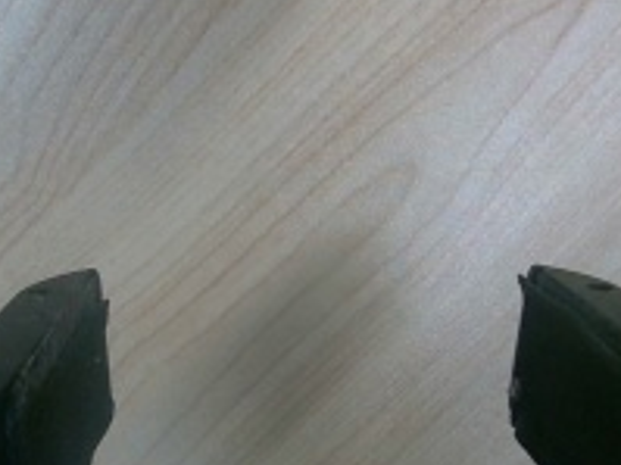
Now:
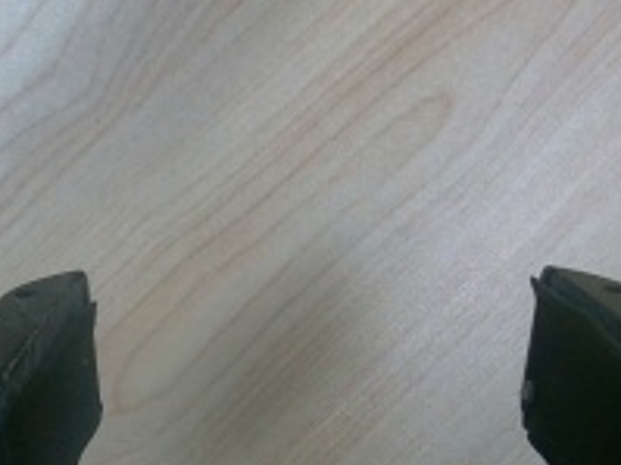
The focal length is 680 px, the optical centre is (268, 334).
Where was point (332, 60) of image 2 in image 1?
[282, 130]
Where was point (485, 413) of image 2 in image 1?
out of view
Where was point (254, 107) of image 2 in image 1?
[197, 186]
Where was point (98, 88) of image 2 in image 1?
[25, 173]
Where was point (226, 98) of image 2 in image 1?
[166, 177]
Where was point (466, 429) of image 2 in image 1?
out of view
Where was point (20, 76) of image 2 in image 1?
out of view
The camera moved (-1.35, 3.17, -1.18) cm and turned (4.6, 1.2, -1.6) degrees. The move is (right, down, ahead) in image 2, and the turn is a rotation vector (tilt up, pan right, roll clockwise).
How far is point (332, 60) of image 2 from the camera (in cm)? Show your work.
Match in image 1: (282, 130)
Lens distortion: small
Corrected for the turn = (282, 130) rotated by (-4.6, -1.2, 1.6) degrees = (272, 189)
Shift in y = 189 − 60 = 129 px
Pixels from centre = 189 − 334 = -145 px
Depth = (focal length × move down − pixels from centre × move ahead) / shift = (680 × 3.17 − (-145) × (-1.18)) / 129 = (2155.6 − 171.1) / 129 = 1984.5 / 129 = 15.4 cm
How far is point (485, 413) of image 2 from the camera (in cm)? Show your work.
Match in image 1: out of view, so can't triangulate
Estimated depth ≈ 16.5 cm
